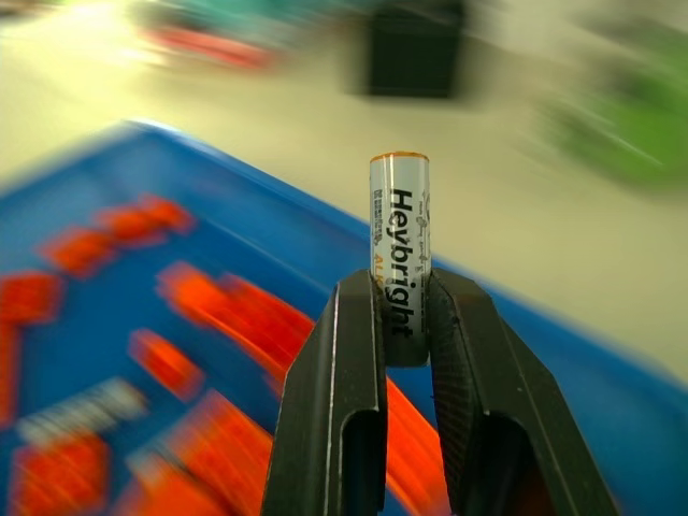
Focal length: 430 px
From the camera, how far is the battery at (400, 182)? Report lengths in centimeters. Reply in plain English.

Relative to the camera, the battery at (400, 182) sits at a depth of 9.0 cm.

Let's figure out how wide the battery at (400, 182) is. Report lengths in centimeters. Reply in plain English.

The width of the battery at (400, 182) is 1.2 cm.

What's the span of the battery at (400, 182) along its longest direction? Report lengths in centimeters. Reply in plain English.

The estimate for the length of the battery at (400, 182) is 4.5 cm.

